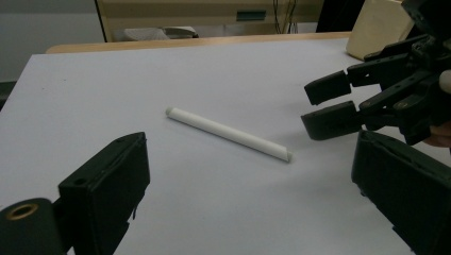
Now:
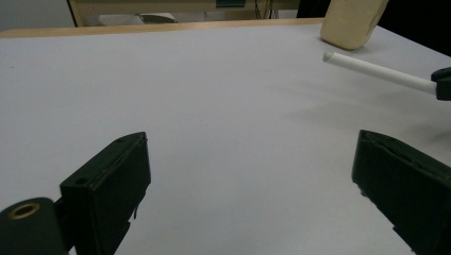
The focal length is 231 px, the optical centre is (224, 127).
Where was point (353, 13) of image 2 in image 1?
[381, 28]
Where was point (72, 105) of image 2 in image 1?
[117, 116]
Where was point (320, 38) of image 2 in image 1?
[347, 53]
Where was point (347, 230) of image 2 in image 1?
[387, 246]
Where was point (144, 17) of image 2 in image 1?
[166, 30]
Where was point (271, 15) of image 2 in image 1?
[290, 28]
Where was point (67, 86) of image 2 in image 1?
[111, 98]
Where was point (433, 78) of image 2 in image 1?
moved
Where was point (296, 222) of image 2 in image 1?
[334, 235]
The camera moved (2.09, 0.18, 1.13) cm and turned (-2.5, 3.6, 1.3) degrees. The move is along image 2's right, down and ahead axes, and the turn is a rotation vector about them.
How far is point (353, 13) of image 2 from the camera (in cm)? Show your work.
Same point in image 1: (381, 28)
Lens distortion: small
Corrected for the turn = (381, 28) rotated by (2.5, -3.6, -1.3) degrees = (361, 17)
Shift in x = 361 - 353 = 8 px, too small to triangulate
Depth ≈ 39.8 cm
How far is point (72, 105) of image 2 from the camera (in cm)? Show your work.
Same point in image 1: (117, 116)
Lens distortion: small
Corrected for the turn = (117, 116) rotated by (2.5, -3.6, -1.3) degrees = (98, 108)
Shift in x = 98 - 72 = 26 px
Pixels from centre = 98 - 224 = -126 px
Depth = (focal length · move right - pixels from centre · move ahead) / shift = (231 · 2.09 - (-126) · 1.13) / 26 = (482.79 - (-142.38)) / 26 = 625.17 / 26 = 24.0 cm
